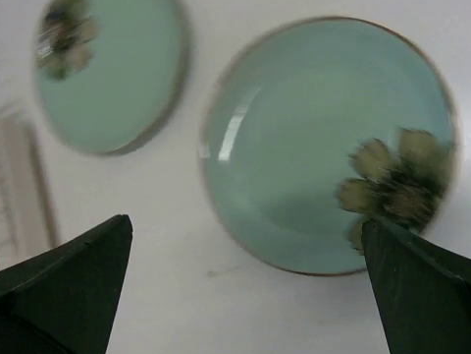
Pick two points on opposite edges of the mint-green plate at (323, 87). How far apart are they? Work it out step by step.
Physical size ≈ 20.2 cm
Edges: (242, 244), (393, 32)
Apparent size = √((393 − 242)² + (244 − 32)²) = 260 px
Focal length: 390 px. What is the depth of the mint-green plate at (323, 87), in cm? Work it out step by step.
Distance from the camera = focal length × physical size ÷ apparent size = 390 × 20.2 ÷ 260 = 30.3 cm
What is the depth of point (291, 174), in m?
0.318
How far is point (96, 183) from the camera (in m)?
0.410
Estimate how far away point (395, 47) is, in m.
0.287
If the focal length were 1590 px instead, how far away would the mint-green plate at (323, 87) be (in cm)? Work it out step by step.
Distance from the camera = focal length × physical size ÷ apparent size = 1590 × 20.2 ÷ 260 = 123.5 cm
